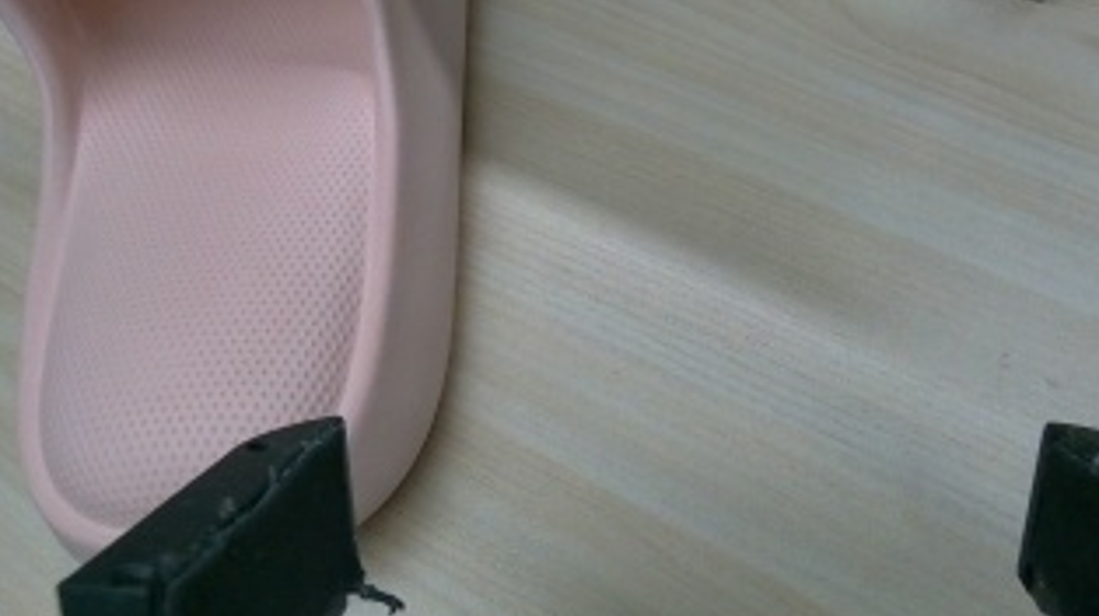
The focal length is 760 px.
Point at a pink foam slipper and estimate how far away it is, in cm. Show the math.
Location: (239, 285)
Edge pixels: (33, 271), (453, 271)
Span in the image = 453 − 33 = 420 px
True span ≈ 8.9 cm
Distance = focal length × true span ÷ span in the image = 760 × 8.9 ÷ 420 = 16.1 cm
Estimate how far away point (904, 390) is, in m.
0.159
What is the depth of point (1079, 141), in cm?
17.3
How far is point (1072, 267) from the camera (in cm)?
16.3
